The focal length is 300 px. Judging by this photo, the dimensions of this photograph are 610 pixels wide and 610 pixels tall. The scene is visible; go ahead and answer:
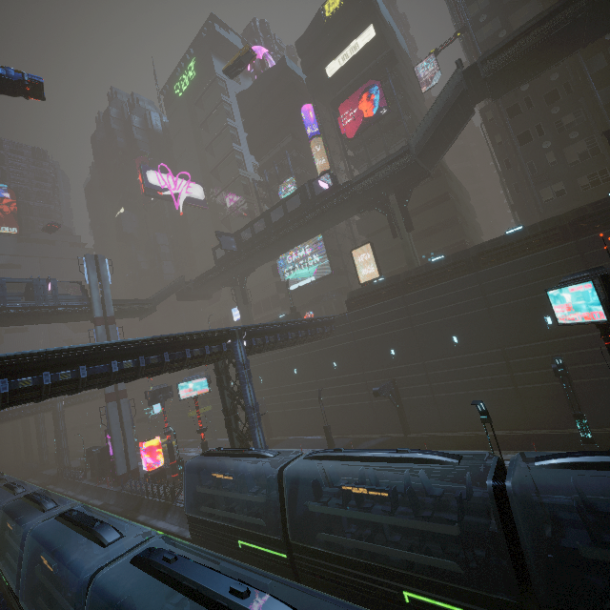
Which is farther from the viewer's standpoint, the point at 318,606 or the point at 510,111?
the point at 510,111

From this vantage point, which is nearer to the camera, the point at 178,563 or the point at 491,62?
the point at 178,563

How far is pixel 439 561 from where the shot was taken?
8.88 metres

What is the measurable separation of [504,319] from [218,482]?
2206cm

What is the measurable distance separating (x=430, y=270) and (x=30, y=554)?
2926 cm

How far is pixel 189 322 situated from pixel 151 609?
72012 mm

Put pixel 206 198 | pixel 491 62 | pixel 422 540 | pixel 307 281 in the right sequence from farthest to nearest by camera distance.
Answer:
pixel 206 198
pixel 307 281
pixel 491 62
pixel 422 540

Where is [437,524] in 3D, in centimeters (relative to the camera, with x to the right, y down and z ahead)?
(388, 640, 889)

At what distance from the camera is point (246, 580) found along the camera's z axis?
7.30m

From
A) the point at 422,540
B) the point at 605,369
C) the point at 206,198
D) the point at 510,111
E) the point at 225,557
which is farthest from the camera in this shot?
the point at 206,198

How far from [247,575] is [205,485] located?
36.3ft

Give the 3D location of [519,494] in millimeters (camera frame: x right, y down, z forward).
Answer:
(5874, 5171, 8336)

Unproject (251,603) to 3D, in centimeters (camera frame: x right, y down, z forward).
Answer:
(-96, 531, 542)

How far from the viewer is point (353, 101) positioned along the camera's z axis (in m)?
39.3

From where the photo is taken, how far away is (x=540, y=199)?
28.6 meters

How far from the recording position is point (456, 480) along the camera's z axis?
17641 millimetres

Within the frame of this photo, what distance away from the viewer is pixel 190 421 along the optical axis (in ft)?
164

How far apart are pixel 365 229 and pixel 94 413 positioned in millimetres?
82548

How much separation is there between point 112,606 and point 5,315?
3524 cm

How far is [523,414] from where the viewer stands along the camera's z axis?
2208cm

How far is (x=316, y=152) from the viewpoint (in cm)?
5394

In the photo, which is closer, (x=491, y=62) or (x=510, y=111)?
(x=491, y=62)

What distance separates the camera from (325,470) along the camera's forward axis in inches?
938
